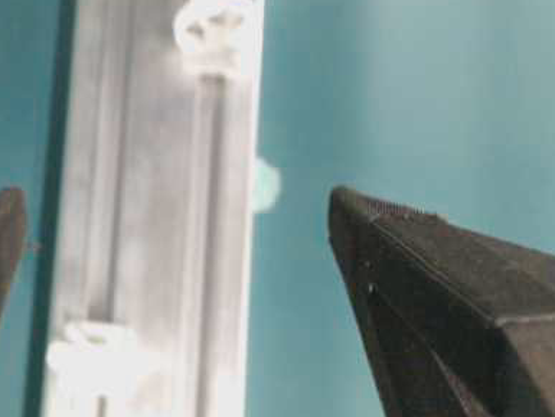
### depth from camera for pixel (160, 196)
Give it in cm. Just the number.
29.8

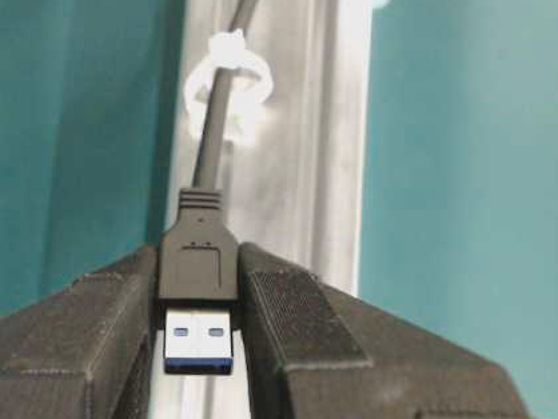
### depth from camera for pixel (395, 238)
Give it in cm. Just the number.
29.0

